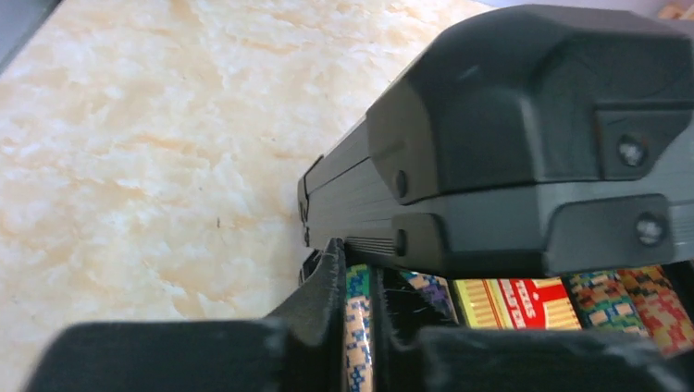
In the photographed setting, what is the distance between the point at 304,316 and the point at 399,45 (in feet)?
1.39

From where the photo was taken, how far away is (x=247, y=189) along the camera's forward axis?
1.092ft

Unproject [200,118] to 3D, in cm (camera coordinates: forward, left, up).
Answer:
(35.7, 12.9, 6.8)

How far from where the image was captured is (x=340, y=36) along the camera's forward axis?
0.44 m

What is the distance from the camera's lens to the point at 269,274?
303 millimetres

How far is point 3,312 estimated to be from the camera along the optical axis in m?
0.26

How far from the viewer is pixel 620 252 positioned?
2.55 inches

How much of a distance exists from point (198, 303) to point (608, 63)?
11.18 inches

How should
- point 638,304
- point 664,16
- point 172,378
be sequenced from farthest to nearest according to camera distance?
point 664,16 → point 638,304 → point 172,378

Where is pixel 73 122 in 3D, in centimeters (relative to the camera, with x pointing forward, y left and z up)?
(33.4, 22.4, 6.0)

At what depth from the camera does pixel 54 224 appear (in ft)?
0.96

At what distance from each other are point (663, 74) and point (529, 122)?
25 mm

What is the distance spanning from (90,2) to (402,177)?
44.8cm

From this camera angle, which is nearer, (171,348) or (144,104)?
(171,348)

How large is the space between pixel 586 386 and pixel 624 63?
55mm

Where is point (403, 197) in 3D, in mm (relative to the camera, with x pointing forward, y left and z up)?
(89, -13, 0)

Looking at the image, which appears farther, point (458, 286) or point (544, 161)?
point (458, 286)

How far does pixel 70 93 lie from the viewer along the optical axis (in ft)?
1.14

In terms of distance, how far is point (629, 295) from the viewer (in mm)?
305

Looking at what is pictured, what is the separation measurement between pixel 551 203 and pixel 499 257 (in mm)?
12

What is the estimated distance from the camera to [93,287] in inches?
10.94

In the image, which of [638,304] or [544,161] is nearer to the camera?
[544,161]

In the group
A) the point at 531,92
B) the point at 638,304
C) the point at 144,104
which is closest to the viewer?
the point at 531,92
